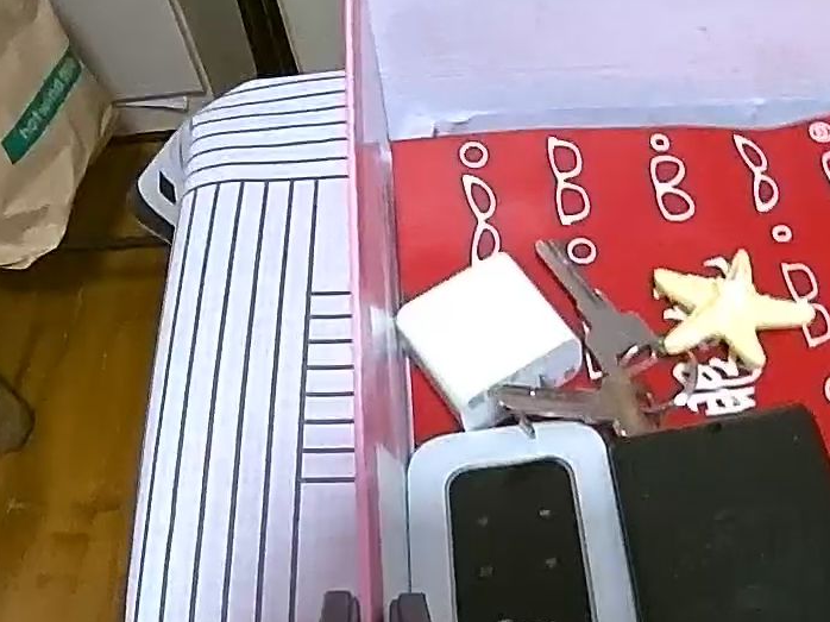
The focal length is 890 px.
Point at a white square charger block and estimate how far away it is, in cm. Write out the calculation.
Pixel: (492, 346)
Edge pixels: (427, 373), (546, 297)
Apparent span = √((546 − 427)² + (373 − 297)²) = 141 px
Physical span ≈ 4.3 cm
Distance from the camera = focal length × physical span ÷ apparent span = 890 × 4.3 ÷ 141 = 27.1 cm
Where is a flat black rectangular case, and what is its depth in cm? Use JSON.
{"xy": [748, 554], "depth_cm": 21.4}
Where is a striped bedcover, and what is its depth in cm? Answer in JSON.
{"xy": [225, 340], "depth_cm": 31.2}
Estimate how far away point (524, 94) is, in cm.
31.1
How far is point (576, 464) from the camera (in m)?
0.246
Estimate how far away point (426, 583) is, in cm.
23.3
